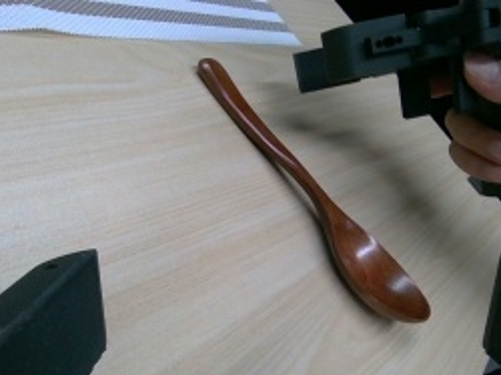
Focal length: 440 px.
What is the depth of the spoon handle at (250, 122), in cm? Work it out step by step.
Real size ≈ 11.0 cm
Edges: (201, 61), (326, 214)
Apparent size = √((326 − 201)² + (214 − 61)²) = 198 px
Distance from the camera = focal length × real size / apparent size = 440 × 11.0 / 198 = 24.4 cm
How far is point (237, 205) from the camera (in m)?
0.204
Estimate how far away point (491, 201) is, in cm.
41.9
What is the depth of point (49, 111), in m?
0.171
